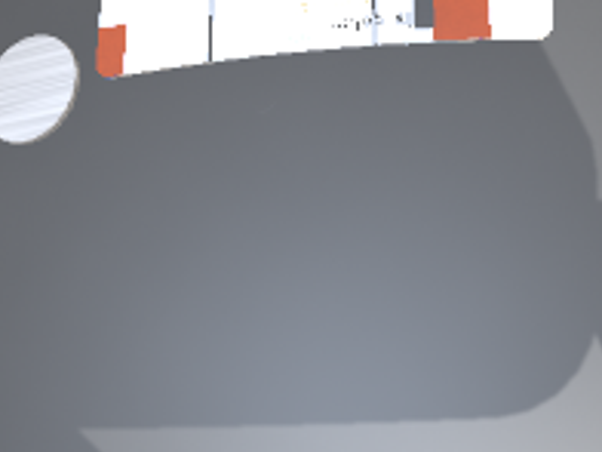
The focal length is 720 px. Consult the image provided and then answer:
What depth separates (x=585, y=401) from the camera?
113 mm

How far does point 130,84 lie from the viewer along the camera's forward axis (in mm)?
136

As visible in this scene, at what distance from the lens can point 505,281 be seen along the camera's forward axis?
0.118 metres

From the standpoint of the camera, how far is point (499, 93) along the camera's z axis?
12.4cm

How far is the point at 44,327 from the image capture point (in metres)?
0.132

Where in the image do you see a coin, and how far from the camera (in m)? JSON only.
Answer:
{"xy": [32, 90], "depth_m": 0.138}

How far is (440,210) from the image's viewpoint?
0.122 metres

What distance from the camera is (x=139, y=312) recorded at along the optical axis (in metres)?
0.129
